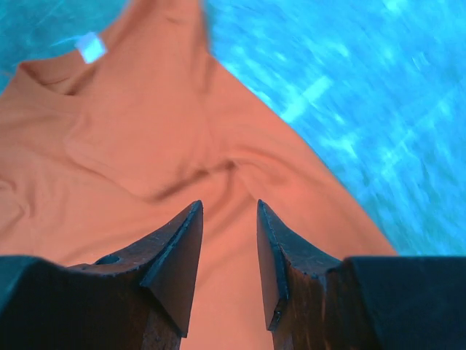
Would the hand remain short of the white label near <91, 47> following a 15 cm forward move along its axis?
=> yes
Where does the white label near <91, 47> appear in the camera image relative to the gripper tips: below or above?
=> In the camera image, the white label near <91, 47> is above the gripper tips.
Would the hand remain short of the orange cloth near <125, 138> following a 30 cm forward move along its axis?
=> no
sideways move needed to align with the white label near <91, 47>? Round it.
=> Just about 17 cm left.
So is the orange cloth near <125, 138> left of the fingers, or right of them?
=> The answer is left.
